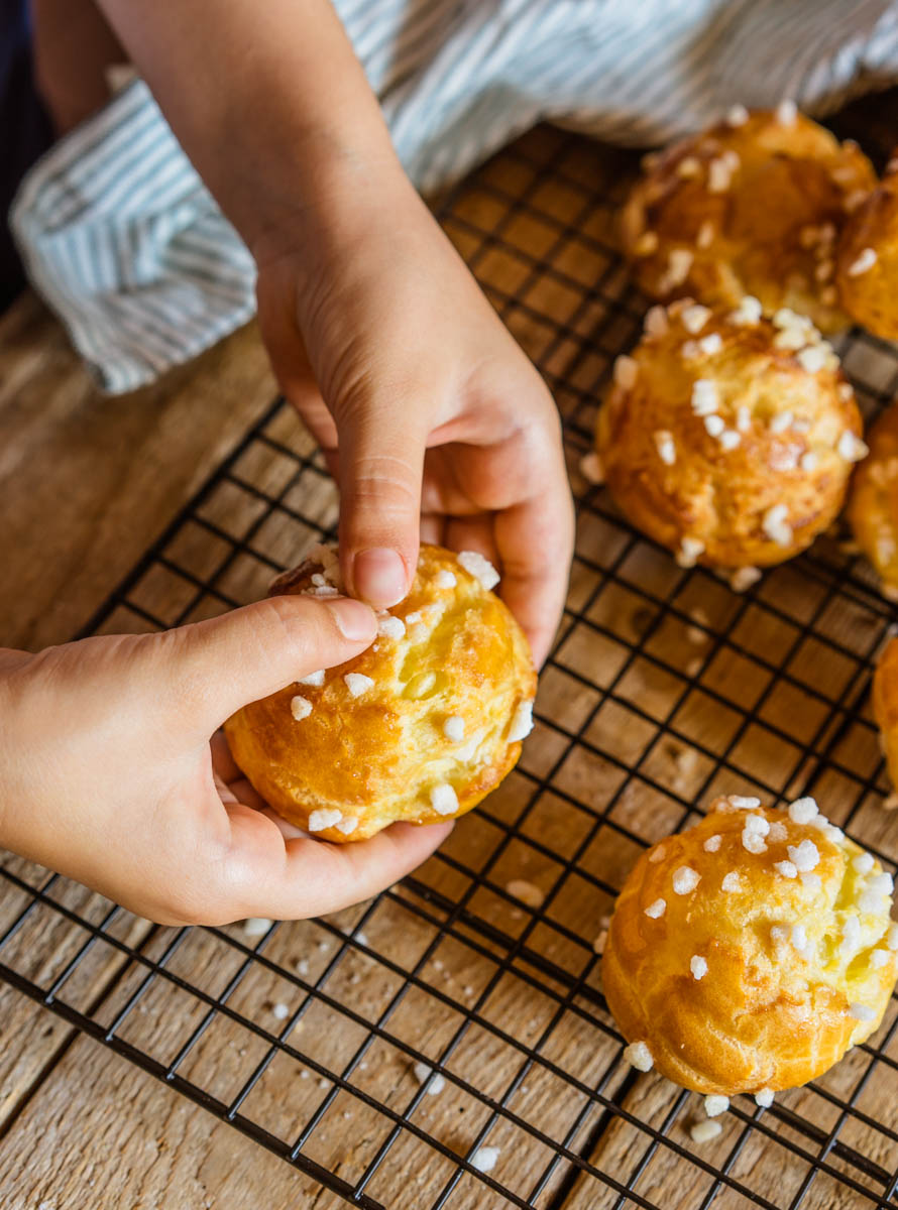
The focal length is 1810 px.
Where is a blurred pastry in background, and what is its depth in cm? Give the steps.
Location: (730, 436)
Edges: (698, 303), (757, 576)
Apparent size = √((757 − 698)² + (576 − 303)²) = 279 px
Actual size ≈ 6.3 cm
Distance = focal length × actual size / apparent size = 1810 × 6.3 / 279 = 40.9 cm
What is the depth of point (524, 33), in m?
0.46
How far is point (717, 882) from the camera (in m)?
0.35
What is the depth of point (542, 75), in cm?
47.9
